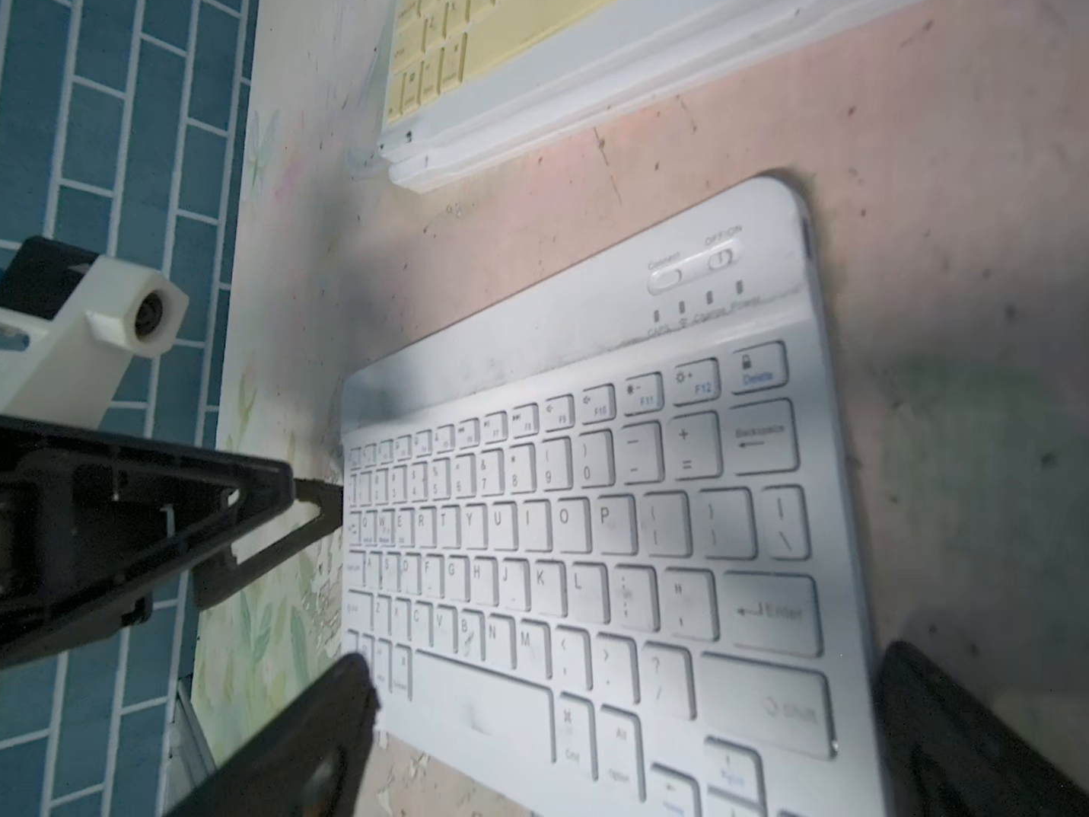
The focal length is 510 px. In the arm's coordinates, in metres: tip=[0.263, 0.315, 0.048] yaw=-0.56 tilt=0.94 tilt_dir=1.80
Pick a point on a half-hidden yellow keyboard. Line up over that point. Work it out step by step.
Half-hidden yellow keyboard: at (567, 9)
Going straight down, the gripper lands at: (716, 627)
Error right in the image ~ -0.035 m
Error up in the image ~ 0.157 m
Image right, in the arm's axes = (cos(yaw), sin(yaw)) = (cos(-0.56), sin(-0.56)) = (0.847, -0.531)
Image up, in the arm's axes = (-sin(yaw), cos(yaw)) = (0.531, 0.847)
Move = error right * image right + error up * image up = -0.035 * (0.847, -0.531) + 0.157 * (0.531, 0.847) = (0.054, 0.152) m
Goal = tip + move = (0.263, 0.315) + (0.054, 0.152) = (0.317, 0.467) m
Distance to move = sqrt(0.054**2 + 0.152**2) = 0.161 m
Lined up to begin with (within 0.02 m)? 0.161 >= 0.02, so no
